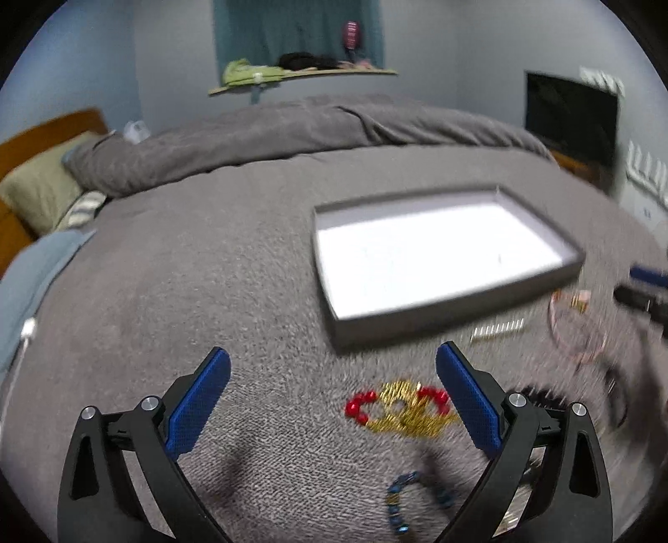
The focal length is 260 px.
Query: What depth does the camera see the spot at (391, 208) at?
Result: around 0.325 m
Query: Estimate the distance from the camera to the spot at (440, 166).
Result: around 0.500 m
Query: Which is the closer of the two, the spot at (407, 63) or the spot at (528, 391)?
Result: the spot at (528, 391)
Query: Estimate, in the real 3D scene, the distance from the spot at (464, 330) to the spot at (407, 63).
Result: around 2.507 m
Query: quick check: the spot at (464, 330) or the spot at (263, 148) closer to cam?
Result: the spot at (464, 330)
Query: Quick check: how far is the spot at (263, 148) from the spot at (391, 208)?
Result: around 0.491 m
